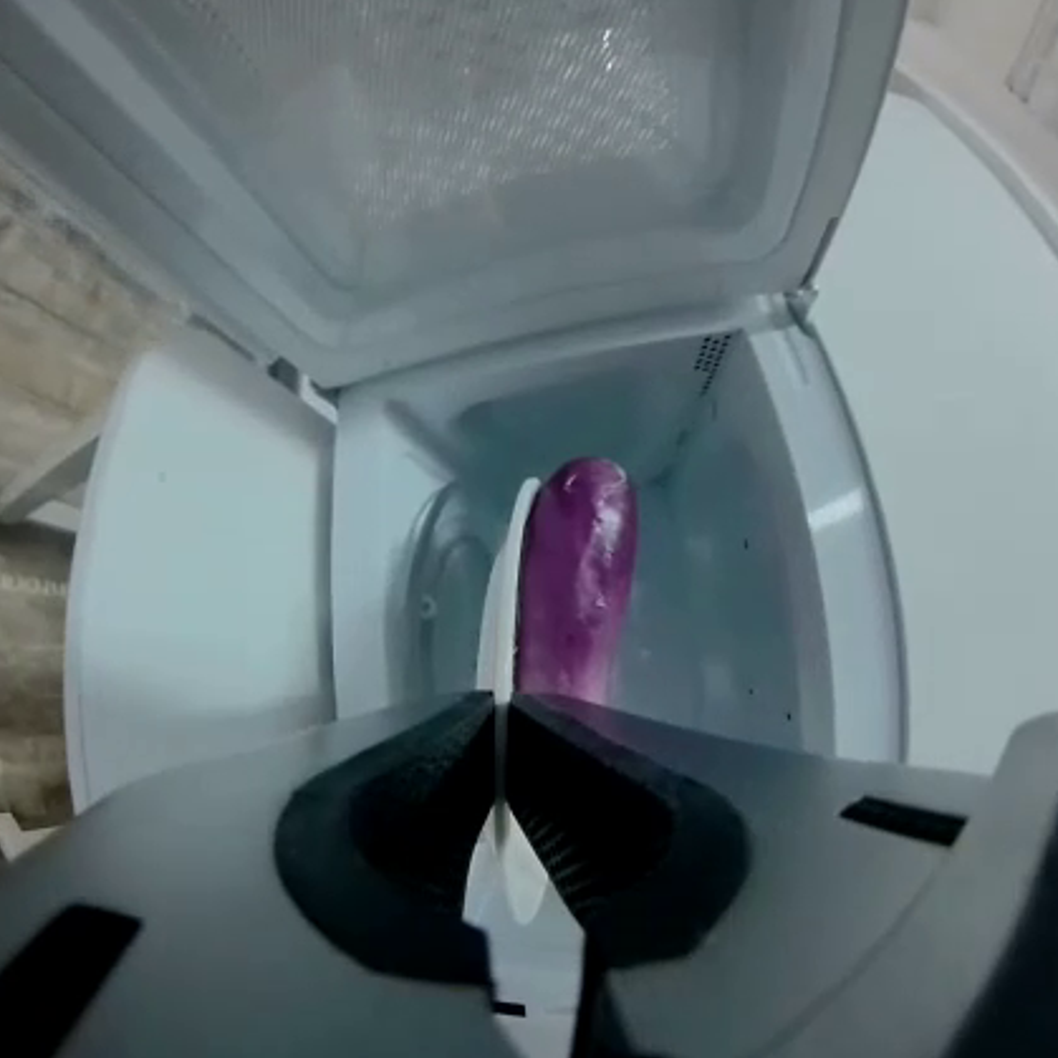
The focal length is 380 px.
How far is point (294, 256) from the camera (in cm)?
10.2
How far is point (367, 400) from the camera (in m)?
0.180
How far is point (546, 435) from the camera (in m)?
0.232
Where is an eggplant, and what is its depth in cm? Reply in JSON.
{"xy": [576, 574], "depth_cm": 12.9}
